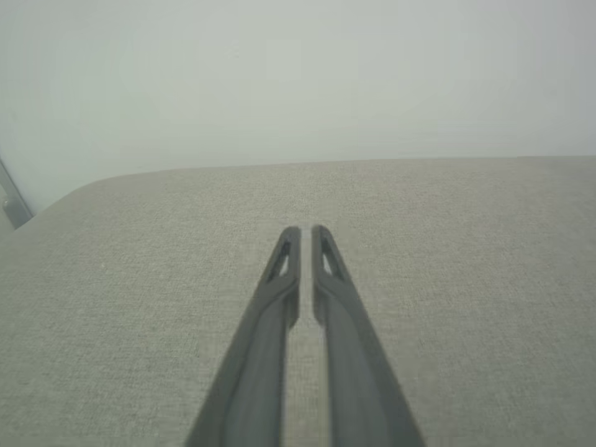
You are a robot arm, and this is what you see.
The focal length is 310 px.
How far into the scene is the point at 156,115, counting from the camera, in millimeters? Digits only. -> 665
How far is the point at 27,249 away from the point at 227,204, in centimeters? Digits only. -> 23.0
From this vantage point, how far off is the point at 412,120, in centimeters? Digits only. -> 64.0
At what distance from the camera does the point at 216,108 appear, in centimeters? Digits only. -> 65.0
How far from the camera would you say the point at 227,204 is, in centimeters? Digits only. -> 38.5
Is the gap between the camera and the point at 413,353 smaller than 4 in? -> no
